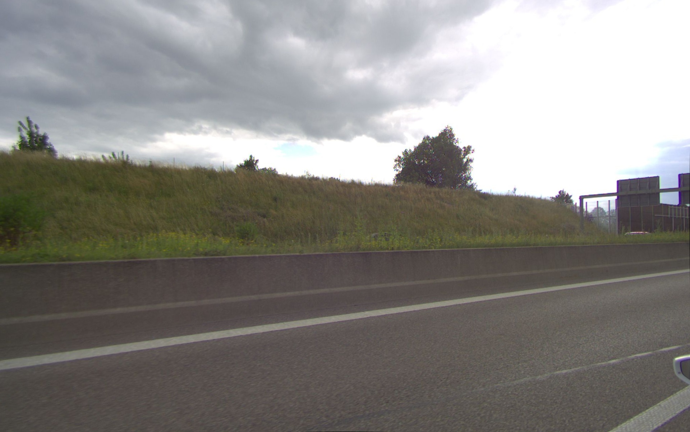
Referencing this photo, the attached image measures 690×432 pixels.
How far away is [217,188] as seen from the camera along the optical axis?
3898cm

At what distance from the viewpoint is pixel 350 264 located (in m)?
6.58

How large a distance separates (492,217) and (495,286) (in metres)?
51.3

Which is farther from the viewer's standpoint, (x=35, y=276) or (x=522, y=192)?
(x=522, y=192)

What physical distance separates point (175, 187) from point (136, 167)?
4839 mm

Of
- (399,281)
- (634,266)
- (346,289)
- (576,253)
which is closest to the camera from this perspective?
(346,289)

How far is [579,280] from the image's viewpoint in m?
9.23

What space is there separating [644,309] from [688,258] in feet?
41.0

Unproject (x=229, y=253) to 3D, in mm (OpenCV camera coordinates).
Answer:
(-1837, 523, 5513)

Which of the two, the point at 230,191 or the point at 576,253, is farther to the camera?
the point at 230,191

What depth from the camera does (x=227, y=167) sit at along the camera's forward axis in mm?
42709

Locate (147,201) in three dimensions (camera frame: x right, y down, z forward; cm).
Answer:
(-1874, -159, 3312)

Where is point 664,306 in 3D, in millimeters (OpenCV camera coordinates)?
(5680, 1519, 6339)

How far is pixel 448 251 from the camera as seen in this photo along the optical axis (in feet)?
25.9

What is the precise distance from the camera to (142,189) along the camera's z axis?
34.7 meters

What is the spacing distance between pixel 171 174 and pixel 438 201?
3648 centimetres

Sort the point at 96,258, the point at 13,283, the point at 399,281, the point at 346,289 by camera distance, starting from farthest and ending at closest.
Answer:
the point at 399,281
the point at 346,289
the point at 96,258
the point at 13,283

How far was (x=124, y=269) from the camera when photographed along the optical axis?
188 inches

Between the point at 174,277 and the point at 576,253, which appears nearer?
the point at 174,277

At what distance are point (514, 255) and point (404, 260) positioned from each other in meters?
3.67

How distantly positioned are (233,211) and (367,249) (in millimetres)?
31237

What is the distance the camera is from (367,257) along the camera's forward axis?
6.76 m

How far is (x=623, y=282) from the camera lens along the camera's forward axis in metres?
9.04
